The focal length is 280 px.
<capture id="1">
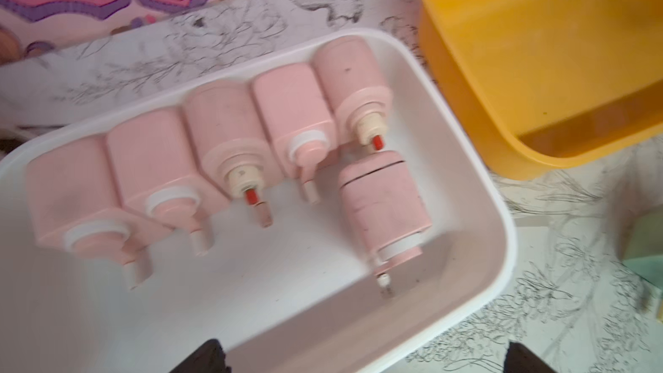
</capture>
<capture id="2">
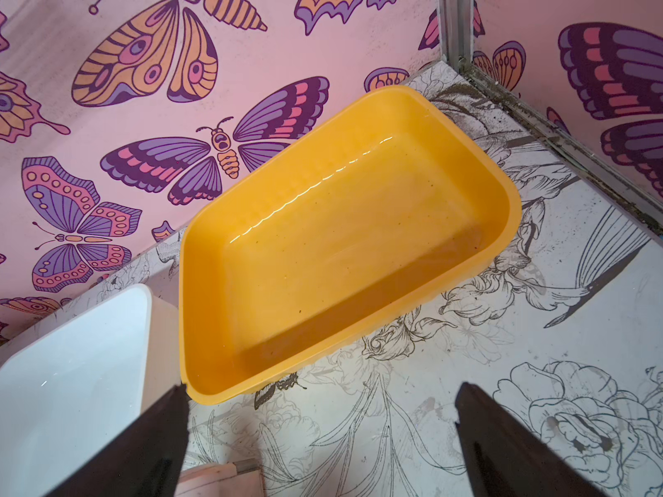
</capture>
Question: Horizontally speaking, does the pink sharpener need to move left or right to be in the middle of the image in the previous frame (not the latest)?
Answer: Right.

